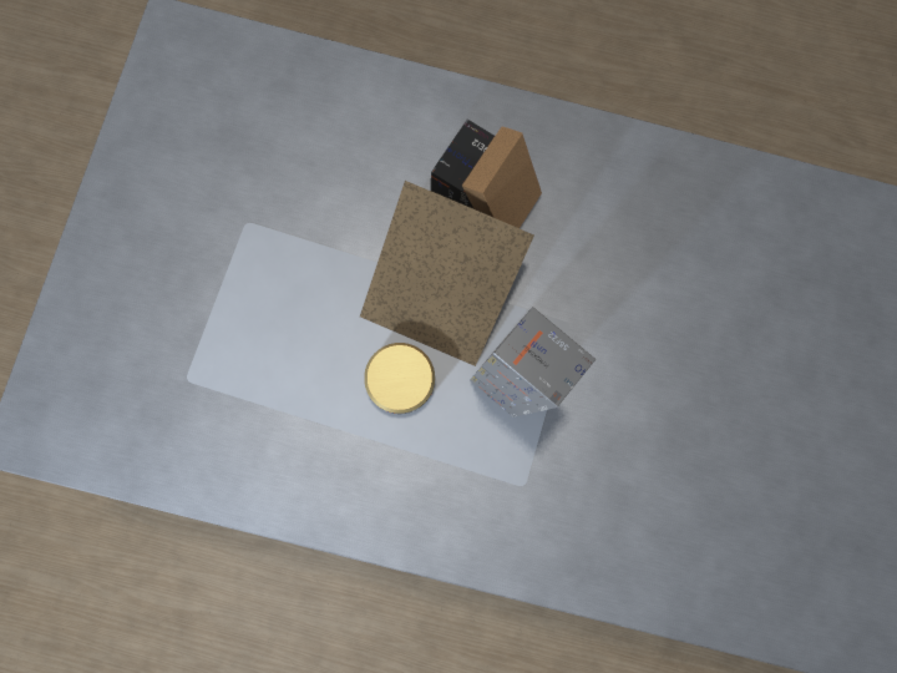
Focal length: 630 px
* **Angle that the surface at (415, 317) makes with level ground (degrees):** 36
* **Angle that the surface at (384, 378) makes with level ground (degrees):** 0
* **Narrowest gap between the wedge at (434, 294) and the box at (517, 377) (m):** 0.005
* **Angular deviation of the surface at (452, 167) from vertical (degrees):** 90
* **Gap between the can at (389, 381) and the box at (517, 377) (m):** 0.044
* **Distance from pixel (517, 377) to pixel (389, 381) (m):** 0.241
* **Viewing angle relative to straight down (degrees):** 10
